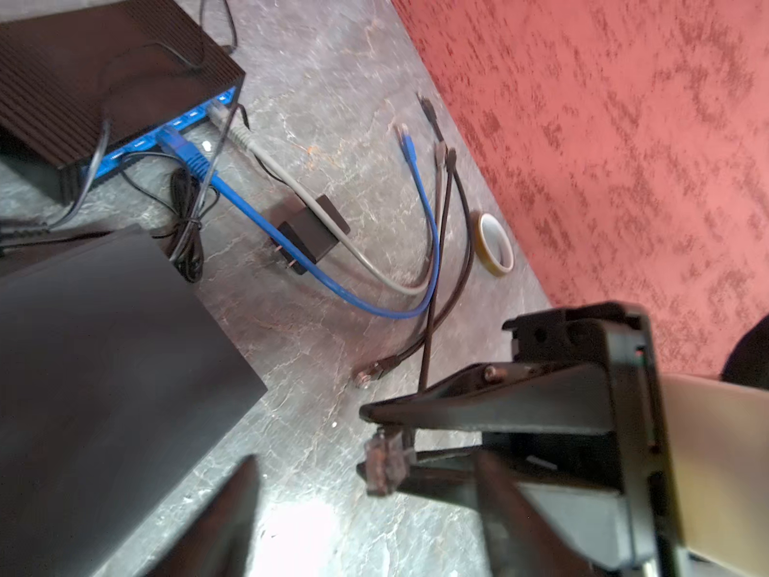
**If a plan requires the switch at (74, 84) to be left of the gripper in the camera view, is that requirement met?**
Yes

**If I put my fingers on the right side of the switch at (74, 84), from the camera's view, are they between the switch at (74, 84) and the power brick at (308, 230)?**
Yes

